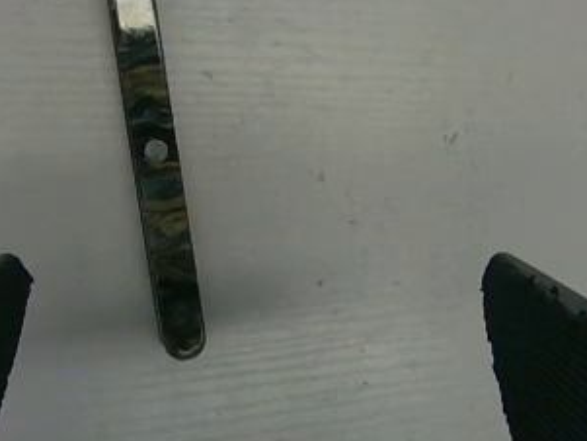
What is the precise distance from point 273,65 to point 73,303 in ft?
0.284

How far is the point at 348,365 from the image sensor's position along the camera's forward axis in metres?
0.229

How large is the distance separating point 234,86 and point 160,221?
0.044m

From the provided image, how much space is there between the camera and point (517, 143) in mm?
238

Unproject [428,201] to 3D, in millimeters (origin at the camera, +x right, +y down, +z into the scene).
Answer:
(41, -6, 232)

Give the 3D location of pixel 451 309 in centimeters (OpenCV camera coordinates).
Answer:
(4.9, 2.7, 23.7)

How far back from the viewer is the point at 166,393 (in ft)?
0.708

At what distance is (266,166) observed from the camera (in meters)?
0.218

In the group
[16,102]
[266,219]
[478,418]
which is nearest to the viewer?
[16,102]

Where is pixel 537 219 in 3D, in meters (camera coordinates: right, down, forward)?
(0.077, 0.000, 0.242)

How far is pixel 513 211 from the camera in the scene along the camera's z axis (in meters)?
0.239

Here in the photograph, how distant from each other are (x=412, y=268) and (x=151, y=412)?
0.286 feet

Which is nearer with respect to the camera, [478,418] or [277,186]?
[277,186]

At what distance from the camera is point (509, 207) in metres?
0.239

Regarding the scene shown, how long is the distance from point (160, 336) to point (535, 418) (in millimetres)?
118

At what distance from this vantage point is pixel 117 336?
0.211 m

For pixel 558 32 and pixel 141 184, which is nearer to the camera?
pixel 141 184

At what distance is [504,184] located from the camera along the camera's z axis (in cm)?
23.8

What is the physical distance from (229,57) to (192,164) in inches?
1.26

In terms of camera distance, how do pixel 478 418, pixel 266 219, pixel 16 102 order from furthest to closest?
pixel 478 418
pixel 266 219
pixel 16 102

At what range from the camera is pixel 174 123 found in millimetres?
210

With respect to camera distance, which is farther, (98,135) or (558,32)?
(558,32)

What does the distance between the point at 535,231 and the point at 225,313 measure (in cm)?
10.2
